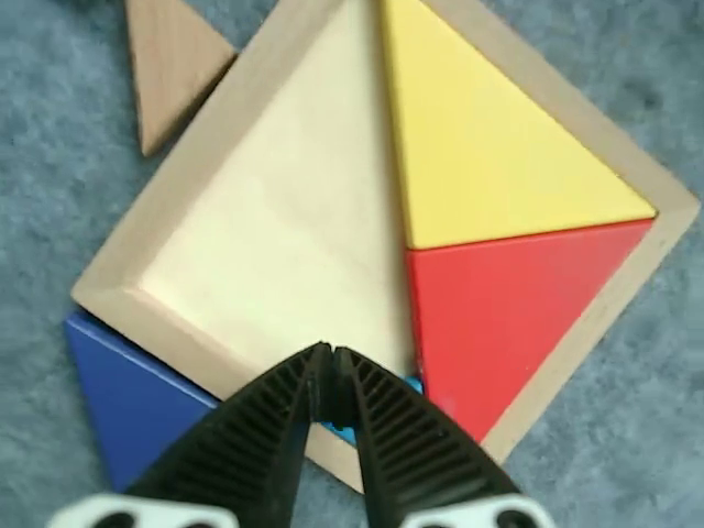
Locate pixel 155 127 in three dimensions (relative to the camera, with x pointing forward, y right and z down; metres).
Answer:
(0.121, -0.051, -0.033)

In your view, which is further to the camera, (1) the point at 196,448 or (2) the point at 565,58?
(2) the point at 565,58

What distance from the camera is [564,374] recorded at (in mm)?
139

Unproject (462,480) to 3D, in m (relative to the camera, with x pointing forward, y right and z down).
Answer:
(0.082, 0.016, 0.035)

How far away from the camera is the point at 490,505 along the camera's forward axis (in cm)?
7.6

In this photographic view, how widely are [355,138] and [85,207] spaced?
73mm

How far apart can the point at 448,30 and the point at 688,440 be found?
0.141 m

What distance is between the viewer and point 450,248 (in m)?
0.130

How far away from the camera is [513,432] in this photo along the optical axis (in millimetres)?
139

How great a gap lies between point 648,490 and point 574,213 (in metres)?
0.092

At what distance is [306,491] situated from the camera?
14.4 centimetres

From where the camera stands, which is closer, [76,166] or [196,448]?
[196,448]

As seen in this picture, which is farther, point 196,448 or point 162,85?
point 162,85

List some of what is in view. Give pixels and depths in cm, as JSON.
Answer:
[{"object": "square wooden tray", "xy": [110, 293], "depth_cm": 12.4}, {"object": "dark blue triangle", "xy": [121, 386], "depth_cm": 12.7}, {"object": "red triangle", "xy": [507, 308], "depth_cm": 13.4}, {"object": "large yellow triangle", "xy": [496, 143], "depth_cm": 12.8}]

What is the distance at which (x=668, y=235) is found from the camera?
13.7cm

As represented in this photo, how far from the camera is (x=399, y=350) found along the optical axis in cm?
13.9

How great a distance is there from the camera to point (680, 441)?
0.153m

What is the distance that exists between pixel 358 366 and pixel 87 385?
0.070 metres
